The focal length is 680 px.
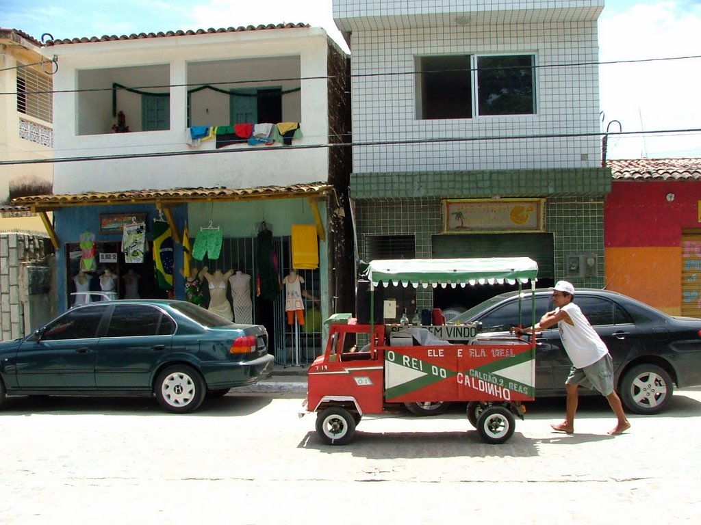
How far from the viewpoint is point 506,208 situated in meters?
12.6

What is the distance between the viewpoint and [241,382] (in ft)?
29.0

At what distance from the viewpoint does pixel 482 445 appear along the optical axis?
6906 millimetres

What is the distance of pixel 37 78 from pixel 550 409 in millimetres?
16665

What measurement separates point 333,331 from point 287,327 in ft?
19.5

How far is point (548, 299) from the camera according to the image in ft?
28.6

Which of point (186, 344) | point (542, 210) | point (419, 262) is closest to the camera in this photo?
point (419, 262)

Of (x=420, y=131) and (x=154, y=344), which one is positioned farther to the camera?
(x=420, y=131)

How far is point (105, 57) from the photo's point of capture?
1370 cm

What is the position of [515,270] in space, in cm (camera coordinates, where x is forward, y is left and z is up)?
(681, -167, -8)

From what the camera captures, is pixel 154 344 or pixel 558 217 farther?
pixel 558 217

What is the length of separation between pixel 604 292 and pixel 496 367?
2.60m

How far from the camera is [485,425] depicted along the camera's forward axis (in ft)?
22.7

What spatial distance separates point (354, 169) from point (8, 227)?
28.0 feet

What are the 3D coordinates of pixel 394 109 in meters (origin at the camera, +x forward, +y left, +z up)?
(12.80, -0.84, 2.90)

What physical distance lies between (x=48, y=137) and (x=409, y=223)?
1201cm

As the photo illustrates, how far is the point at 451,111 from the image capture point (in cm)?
1334

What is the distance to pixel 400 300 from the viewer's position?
13.0m

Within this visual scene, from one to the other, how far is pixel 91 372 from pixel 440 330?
4.78 m

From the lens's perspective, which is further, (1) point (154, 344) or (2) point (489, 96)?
(2) point (489, 96)

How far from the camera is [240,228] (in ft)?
43.0

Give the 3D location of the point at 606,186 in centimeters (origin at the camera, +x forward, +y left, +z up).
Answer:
(1212, -459, 136)

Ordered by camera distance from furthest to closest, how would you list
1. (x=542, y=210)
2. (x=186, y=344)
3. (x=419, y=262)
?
(x=542, y=210), (x=186, y=344), (x=419, y=262)
